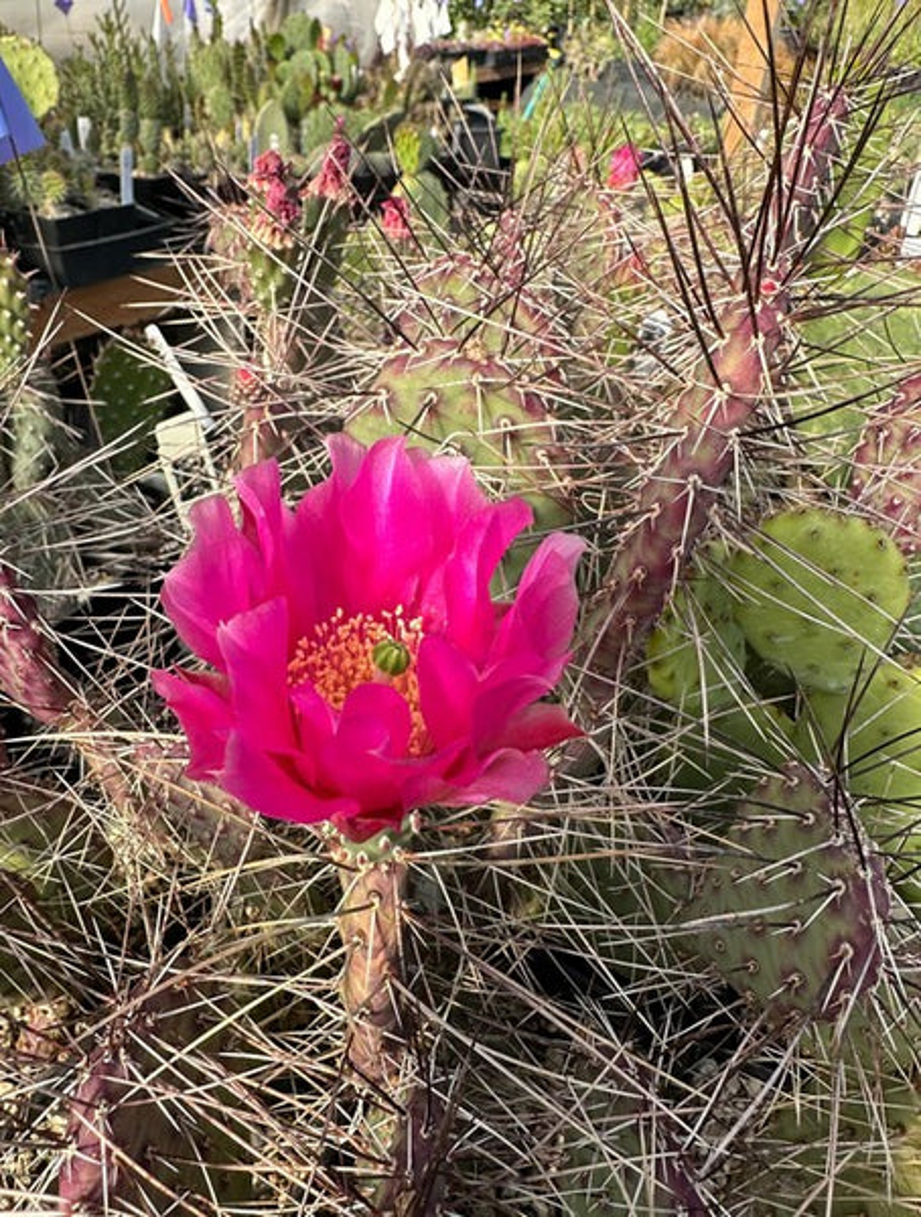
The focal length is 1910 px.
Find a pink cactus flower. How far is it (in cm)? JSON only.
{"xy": [370, 641], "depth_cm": 37.7}
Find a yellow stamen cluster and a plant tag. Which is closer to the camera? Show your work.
Yellow stamen cluster: pixel (356, 660), depth ≈ 37.4 cm
Plant tag: pixel (185, 461), depth ≈ 64.4 cm
Comparison: 37.4 < 64.4
Closer to the camera: yellow stamen cluster
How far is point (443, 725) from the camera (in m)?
0.34
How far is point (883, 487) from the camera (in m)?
0.54
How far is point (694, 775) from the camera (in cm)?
49.3
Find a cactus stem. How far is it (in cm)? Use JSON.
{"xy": [386, 1037], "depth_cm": 39.6}
